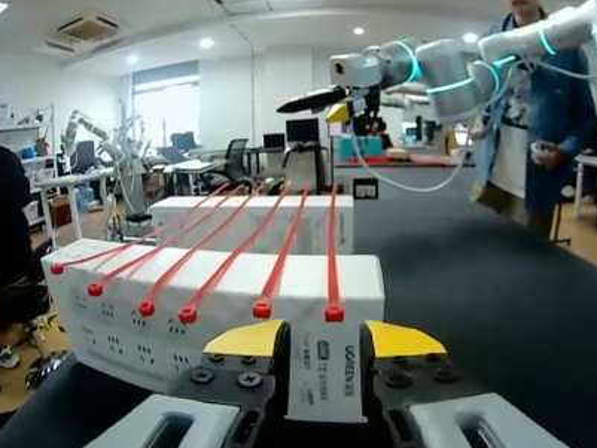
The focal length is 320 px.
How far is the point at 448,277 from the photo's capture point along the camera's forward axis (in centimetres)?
39.9

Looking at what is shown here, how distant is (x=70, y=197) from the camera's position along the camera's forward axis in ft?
7.80

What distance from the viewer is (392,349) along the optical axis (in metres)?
0.09

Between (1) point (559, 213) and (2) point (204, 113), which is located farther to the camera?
(2) point (204, 113)

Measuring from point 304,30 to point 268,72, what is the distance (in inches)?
44.52

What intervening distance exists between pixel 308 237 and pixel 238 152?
10.112 ft

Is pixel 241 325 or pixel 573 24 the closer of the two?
pixel 241 325

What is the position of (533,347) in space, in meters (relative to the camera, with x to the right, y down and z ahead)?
(0.219, 0.128, 0.224)

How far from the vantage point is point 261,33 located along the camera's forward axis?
4030mm

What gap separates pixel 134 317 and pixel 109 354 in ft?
0.23

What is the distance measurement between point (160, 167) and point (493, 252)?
2.62 metres

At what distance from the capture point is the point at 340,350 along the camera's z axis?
0.569ft

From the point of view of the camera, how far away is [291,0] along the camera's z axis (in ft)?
10.07

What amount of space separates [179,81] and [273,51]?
73.23 inches

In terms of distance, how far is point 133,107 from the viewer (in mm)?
5397

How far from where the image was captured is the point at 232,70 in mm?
5044

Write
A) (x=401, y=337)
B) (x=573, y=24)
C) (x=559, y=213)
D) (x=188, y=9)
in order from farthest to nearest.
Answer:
(x=188, y=9)
(x=559, y=213)
(x=573, y=24)
(x=401, y=337)

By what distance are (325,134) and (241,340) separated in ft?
16.41

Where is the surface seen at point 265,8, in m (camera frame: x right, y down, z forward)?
(-0.476, -2.668, 3.260)

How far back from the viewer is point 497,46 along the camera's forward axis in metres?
0.67

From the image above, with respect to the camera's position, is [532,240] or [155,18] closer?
[532,240]

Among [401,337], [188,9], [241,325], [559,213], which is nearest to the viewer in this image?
[401,337]

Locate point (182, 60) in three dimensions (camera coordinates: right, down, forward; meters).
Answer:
(-2.232, -2.945, 4.993)
